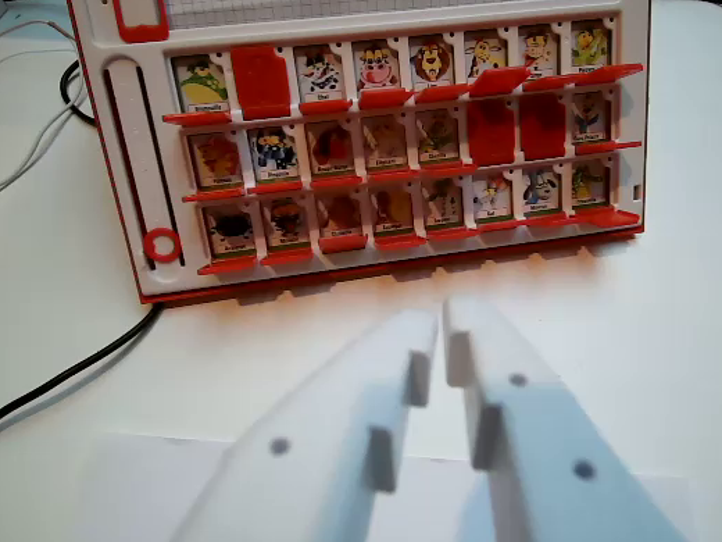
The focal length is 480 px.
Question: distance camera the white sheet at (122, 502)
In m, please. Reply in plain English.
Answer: The white sheet at (122, 502) has a depth from the camera of 0.236 m.

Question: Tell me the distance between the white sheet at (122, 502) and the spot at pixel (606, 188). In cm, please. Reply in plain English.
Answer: The distance from the white sheet at (122, 502) to the spot at pixel (606, 188) is 31.4 cm.

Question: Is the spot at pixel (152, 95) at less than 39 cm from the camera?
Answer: yes

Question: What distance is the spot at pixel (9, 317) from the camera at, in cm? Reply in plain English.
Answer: The spot at pixel (9, 317) appears at a camera distance of 29.2 cm.

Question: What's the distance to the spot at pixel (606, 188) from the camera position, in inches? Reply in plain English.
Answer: From where the picture was taken, the spot at pixel (606, 188) is about 11.4 in away.

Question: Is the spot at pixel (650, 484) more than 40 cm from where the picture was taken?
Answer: no

